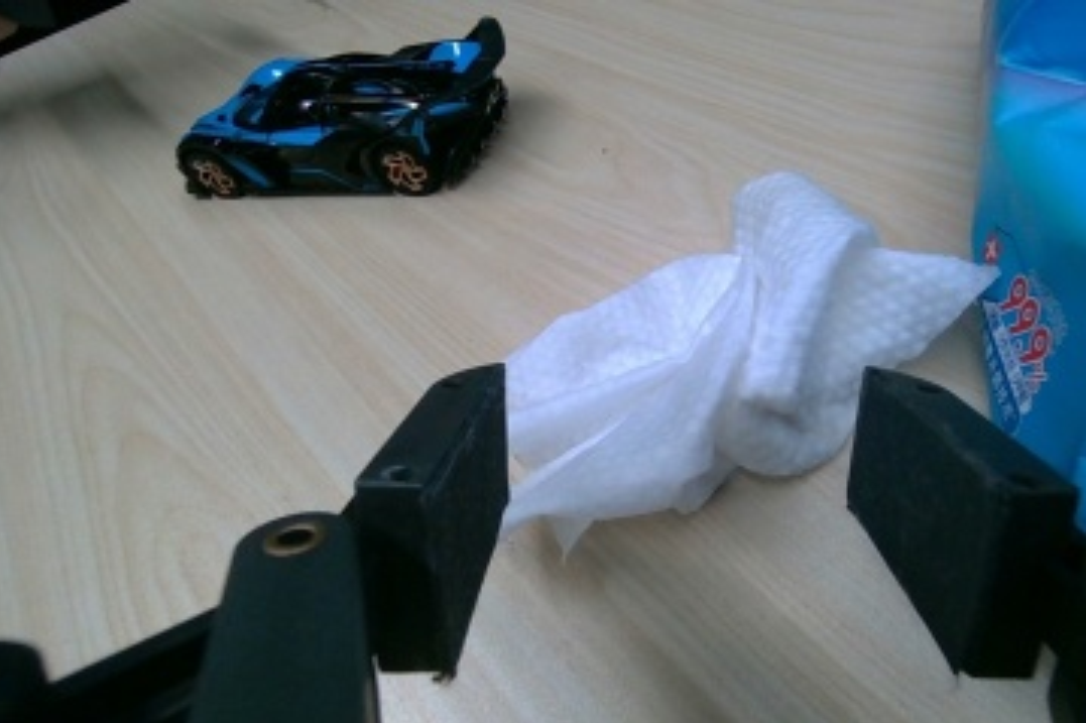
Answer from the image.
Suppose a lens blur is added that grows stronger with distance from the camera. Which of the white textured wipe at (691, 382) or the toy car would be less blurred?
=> The white textured wipe
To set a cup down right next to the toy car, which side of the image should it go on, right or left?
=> Left
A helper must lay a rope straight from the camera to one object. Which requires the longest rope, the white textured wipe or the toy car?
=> The toy car
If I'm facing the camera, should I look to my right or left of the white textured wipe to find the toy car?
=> Right
